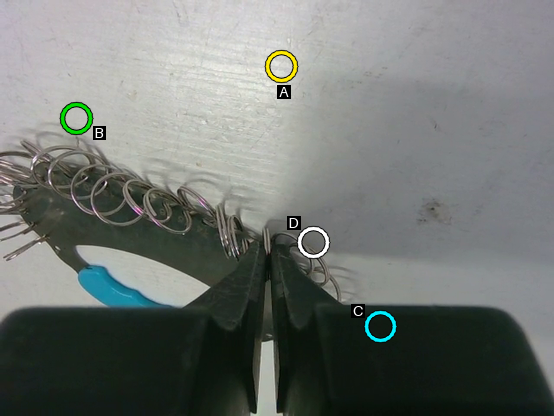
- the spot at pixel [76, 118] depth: 136mm.
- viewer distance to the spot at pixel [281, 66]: 104mm.
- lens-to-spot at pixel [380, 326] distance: 32mm.
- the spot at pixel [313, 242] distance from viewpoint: 150mm.
